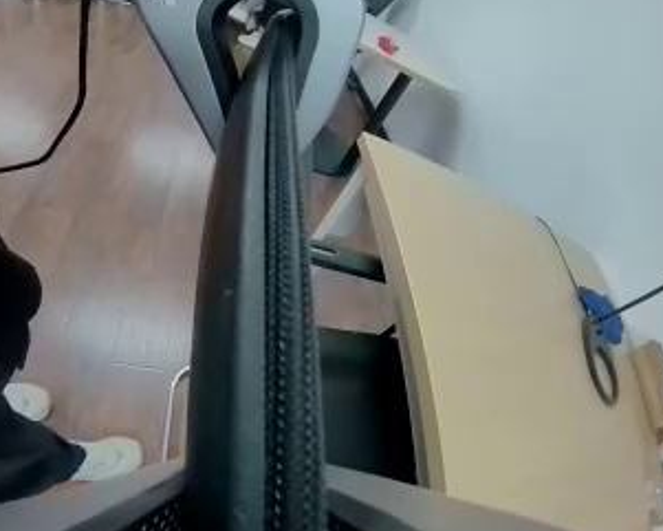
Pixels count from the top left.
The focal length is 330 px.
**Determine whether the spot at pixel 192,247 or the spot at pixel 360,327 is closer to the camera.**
The spot at pixel 192,247

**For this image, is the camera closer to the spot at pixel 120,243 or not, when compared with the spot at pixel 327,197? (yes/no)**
Yes

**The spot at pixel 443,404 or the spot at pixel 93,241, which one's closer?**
The spot at pixel 443,404

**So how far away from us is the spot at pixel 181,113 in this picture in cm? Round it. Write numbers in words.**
One hundred sixty-five centimetres

